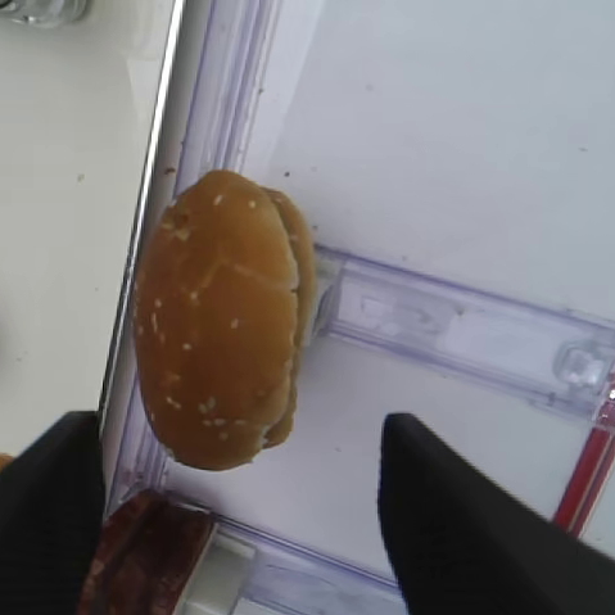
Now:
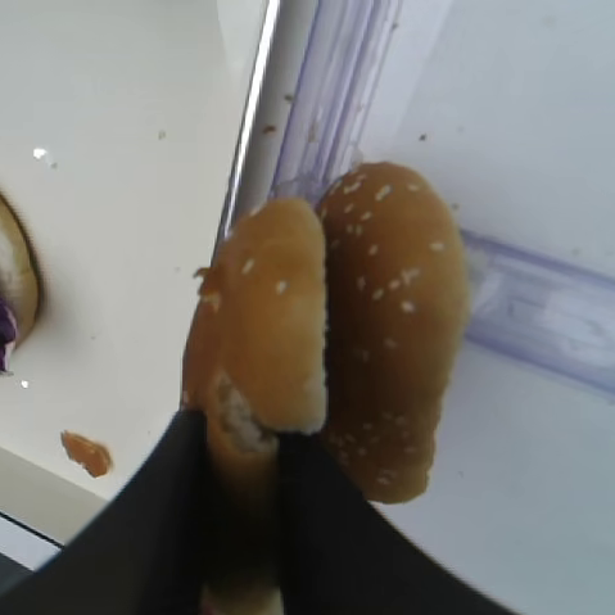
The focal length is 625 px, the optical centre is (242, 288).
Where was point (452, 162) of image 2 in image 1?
[310, 192]
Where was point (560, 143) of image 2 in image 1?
[384, 175]
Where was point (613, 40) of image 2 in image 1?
[412, 99]
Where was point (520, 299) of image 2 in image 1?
[369, 297]
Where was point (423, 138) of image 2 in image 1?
[287, 174]
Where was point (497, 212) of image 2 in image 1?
[345, 229]
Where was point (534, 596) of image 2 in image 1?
hidden
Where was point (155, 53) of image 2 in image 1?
[74, 111]
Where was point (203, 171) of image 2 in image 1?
[115, 206]
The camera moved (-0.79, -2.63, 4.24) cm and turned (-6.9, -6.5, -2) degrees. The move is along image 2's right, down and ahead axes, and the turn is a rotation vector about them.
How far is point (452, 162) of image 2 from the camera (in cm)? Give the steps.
Match in image 1: (310, 192)
Lens distortion: small
Corrected for the turn = (310, 192) rotated by (6.9, 6.5, 2) degrees = (391, 114)
Shift in x = 391 - 452 = -61 px
Pixels from centre = 391 - 242 = 149 px
Depth = (focal length × move right - pixels from centre × move ahead) / shift = (625 × (-0.79) - 149 × 4.24) / (-61) = (-493.75 - 631.76) / (-61) = -1125.51 / (-61) = 18.5 cm
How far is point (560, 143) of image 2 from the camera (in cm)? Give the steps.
Match in image 1: (384, 175)
Lens distortion: small
Corrected for the turn = (384, 175) rotated by (6.9, 6.5, 2) degrees = (472, 96)
Shift in x = 472 - 560 = -88 px
Pixels from centre = 472 - 242 = 230 px
Depth = (focal length × move right - pixels from centre × move ahead) / shift = (625 × (-0.79) - 230 × 4.24) / (-88) = (-493.75 - 975.2) / (-88) = -1468.95 / (-88) = 16.7 cm
